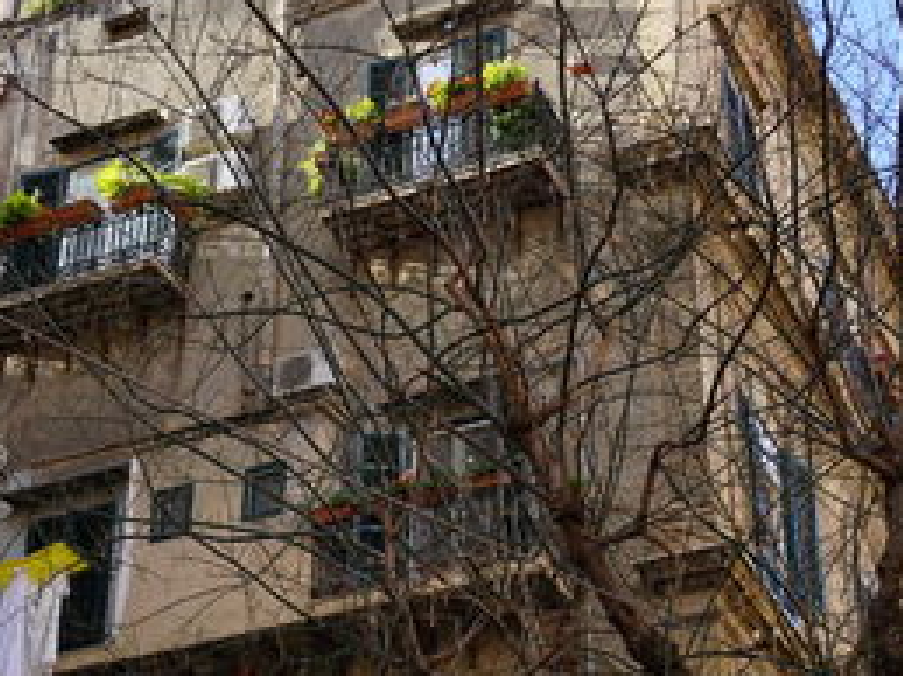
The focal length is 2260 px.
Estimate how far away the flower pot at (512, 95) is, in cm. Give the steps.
Edge pixels: (485, 99), (534, 88)
Physical span ≈ 36.6 cm
Span in pixels = √((534 − 485)² + (99 − 88)²) = 50 px
Depth = focal length × physical span ÷ span in pixels = 2260 × 36.6 ÷ 50 = 1654.3 cm
